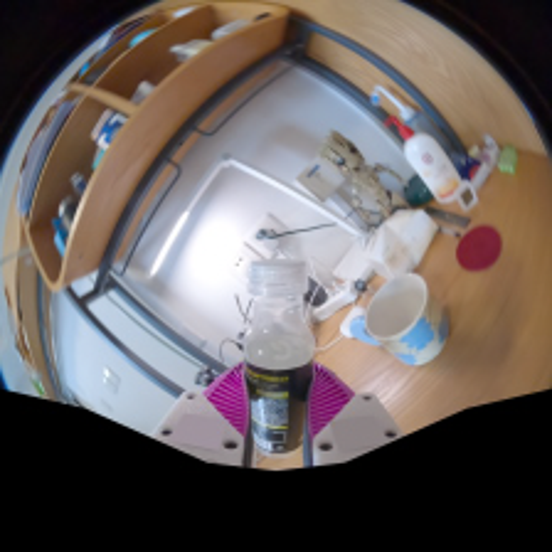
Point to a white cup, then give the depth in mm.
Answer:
(397, 311), 241 millimeters
